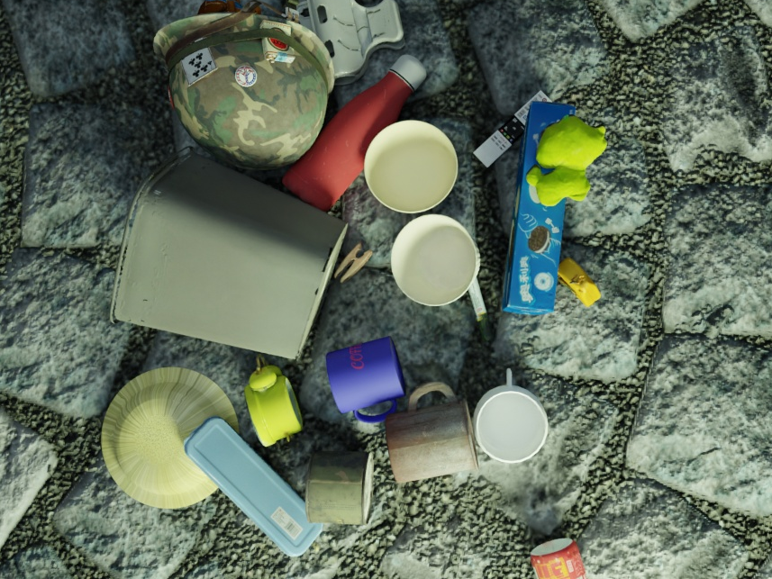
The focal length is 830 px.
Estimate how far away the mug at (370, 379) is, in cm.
106.1
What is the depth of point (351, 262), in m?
1.083
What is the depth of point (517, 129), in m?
1.101
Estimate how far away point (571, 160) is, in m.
0.876
